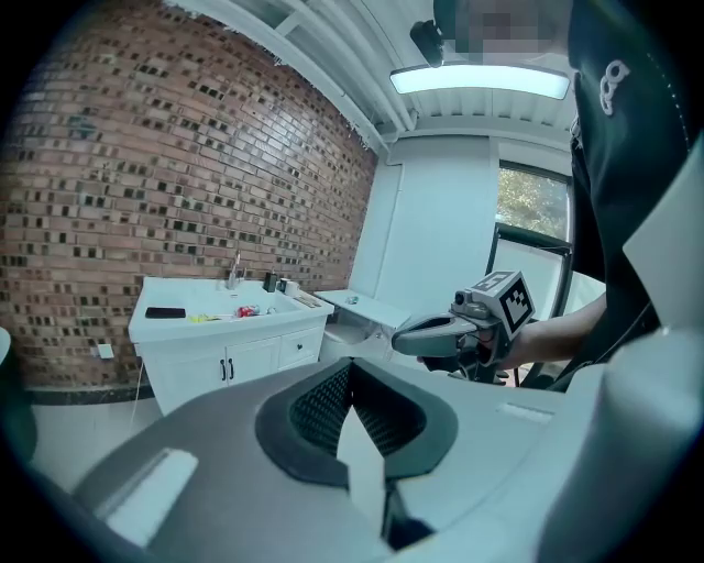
**Question:** Is the spot at (430, 133) in front of the doors near (231, 365), as seen from the camera? Yes or no?
**Answer:** No

**Question:** What depth would a depth sensor at the camera report for the spot at (330, 279)?
**Answer:** Estimated at 69.9 inches.

**Question:** From the camera's viewpoint, is the spot at (345, 254) closer in than the spot at (233, 169)? Yes or no?
**Answer:** No

